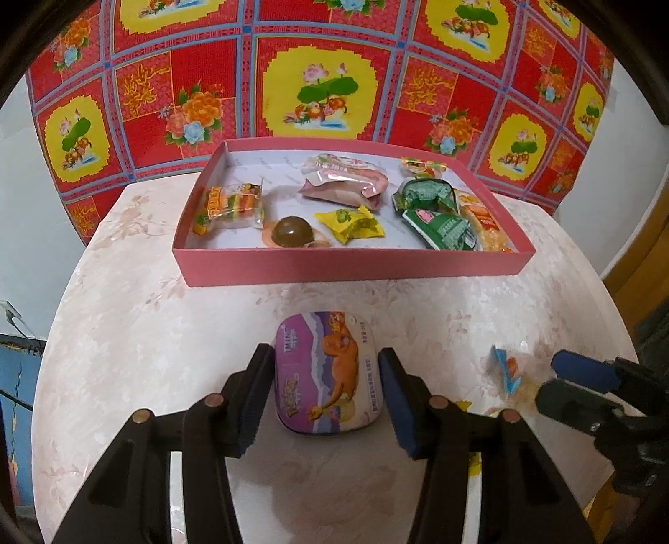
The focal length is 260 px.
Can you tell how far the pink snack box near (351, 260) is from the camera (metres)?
0.145 metres, roughly.

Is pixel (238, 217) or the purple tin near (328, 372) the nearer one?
The closer one is the purple tin near (328, 372).

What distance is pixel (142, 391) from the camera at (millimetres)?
Roughly 102 millimetres.

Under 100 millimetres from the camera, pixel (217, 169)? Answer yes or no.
No

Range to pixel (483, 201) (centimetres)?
23.3 centimetres from the camera.

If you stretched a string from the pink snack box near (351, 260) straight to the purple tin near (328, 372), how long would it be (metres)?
approx 0.066 metres

